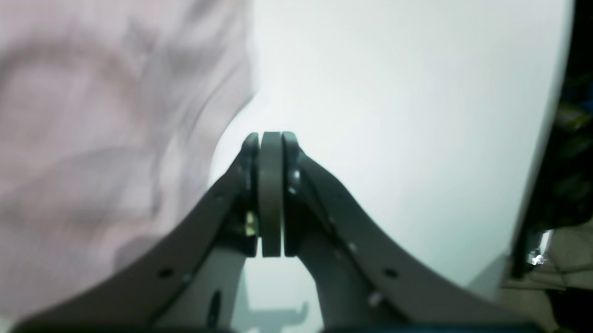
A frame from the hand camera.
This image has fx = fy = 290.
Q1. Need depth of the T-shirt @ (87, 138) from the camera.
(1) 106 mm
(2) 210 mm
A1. 2

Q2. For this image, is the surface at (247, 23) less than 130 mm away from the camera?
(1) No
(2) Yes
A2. 1

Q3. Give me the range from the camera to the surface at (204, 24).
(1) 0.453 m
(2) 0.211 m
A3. 2

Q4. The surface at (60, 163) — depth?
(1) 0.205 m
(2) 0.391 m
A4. 1

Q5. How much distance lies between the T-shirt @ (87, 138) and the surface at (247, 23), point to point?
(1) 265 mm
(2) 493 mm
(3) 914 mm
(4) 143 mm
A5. 4

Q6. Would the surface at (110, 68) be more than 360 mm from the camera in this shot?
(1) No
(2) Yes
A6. 1

